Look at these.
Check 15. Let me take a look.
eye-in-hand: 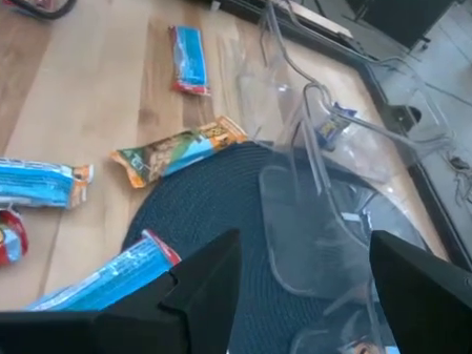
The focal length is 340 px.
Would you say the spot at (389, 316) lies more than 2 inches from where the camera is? yep
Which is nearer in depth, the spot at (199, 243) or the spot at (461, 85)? the spot at (199, 243)
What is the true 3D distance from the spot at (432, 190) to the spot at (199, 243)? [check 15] approximately 15 inches
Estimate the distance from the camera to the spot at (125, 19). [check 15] approximately 17 inches
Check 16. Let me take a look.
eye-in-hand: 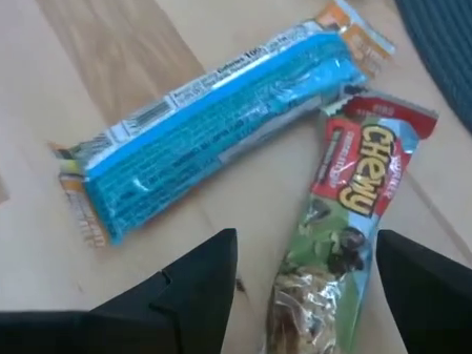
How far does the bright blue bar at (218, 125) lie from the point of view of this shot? approximately 5 inches
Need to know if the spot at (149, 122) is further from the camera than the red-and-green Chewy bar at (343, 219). yep
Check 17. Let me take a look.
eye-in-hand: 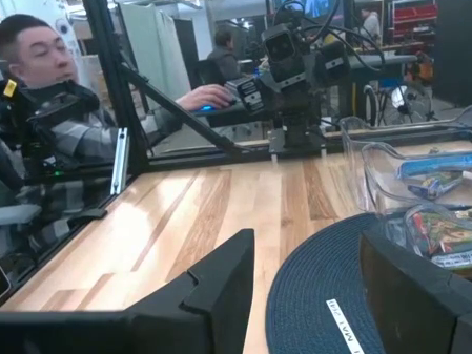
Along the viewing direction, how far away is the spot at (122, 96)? approximately 30 inches
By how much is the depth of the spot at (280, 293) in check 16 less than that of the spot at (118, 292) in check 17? 12 inches
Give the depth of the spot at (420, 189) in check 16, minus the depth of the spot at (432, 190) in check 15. -14 inches
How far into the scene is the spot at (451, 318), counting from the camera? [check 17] approximately 2 inches
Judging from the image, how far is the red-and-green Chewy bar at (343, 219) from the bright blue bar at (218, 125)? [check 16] approximately 2 inches
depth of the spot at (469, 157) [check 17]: approximately 19 inches
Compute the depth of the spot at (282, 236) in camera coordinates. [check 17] approximately 18 inches
